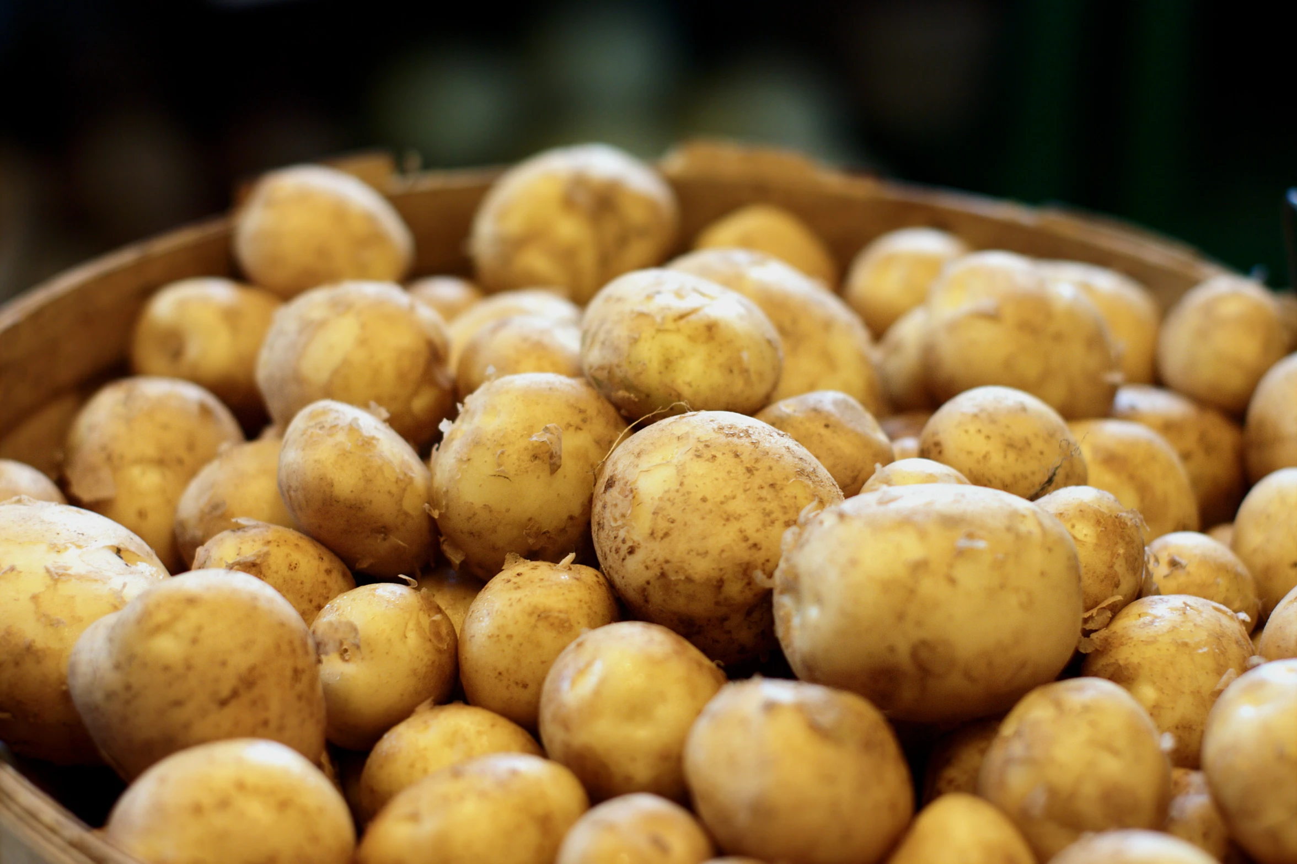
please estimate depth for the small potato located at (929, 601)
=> I'd estimate 33.5 centimetres.
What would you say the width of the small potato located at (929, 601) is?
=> Maybe 5.0 centimetres.
